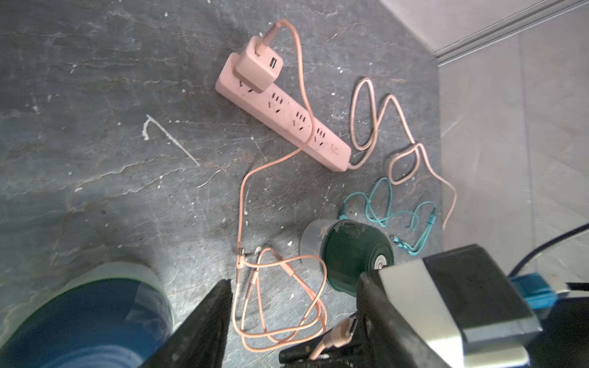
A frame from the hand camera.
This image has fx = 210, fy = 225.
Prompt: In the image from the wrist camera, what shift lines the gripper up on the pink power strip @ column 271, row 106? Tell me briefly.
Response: Just 2.9 cm to the left and 4.2 cm up.

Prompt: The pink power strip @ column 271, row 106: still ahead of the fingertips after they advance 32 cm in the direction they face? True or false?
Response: False.

